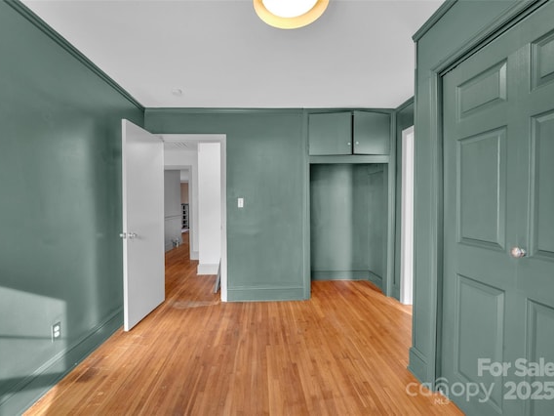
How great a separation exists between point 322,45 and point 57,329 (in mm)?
2741

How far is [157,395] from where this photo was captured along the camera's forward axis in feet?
5.66

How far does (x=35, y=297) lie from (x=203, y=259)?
309cm

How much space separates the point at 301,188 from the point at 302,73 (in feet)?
4.57

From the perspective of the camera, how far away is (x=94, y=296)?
227cm

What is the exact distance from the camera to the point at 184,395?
1.73m

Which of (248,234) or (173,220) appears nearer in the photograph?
(248,234)

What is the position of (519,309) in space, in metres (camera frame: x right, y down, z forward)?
(1.08, 0.45, 1.28)

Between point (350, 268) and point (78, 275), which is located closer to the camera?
point (78, 275)

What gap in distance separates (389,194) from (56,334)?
3.56m

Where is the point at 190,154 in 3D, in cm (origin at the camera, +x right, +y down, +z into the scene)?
(-187, -115, 587)

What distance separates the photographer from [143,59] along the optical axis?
2.17m

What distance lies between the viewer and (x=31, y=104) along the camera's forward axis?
164 centimetres

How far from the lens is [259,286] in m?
3.43

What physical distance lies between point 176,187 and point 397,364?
22.9 ft

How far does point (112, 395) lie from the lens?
1715mm

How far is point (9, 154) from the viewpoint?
4.88 feet

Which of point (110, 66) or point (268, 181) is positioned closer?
point (110, 66)

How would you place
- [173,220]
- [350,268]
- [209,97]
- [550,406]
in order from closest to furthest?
1. [550,406]
2. [209,97]
3. [350,268]
4. [173,220]

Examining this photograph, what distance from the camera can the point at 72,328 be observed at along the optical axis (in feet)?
6.52

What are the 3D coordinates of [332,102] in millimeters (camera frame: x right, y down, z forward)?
(632, -1227, 3221)

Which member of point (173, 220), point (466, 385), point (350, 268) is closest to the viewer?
point (466, 385)

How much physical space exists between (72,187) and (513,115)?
2722 millimetres
